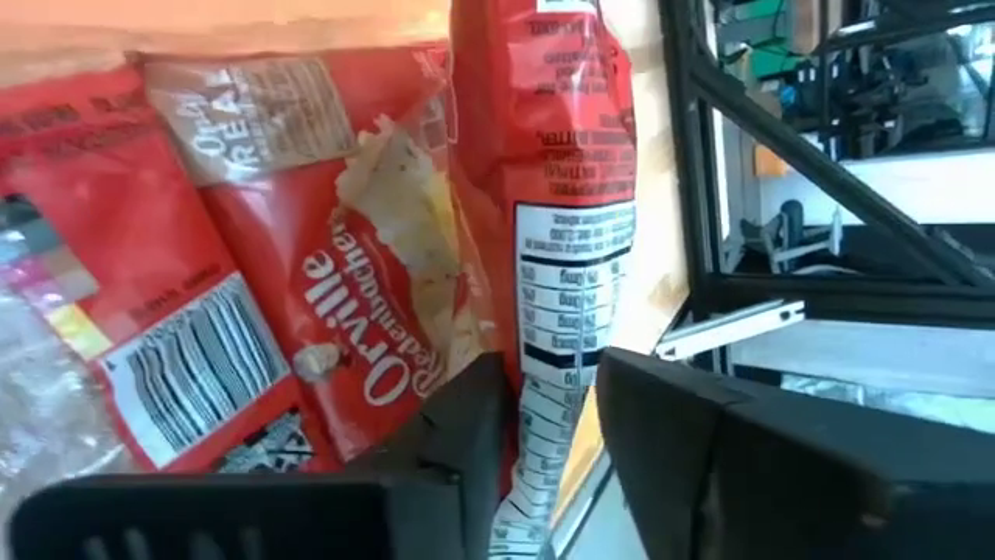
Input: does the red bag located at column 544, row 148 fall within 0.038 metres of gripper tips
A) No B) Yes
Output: A
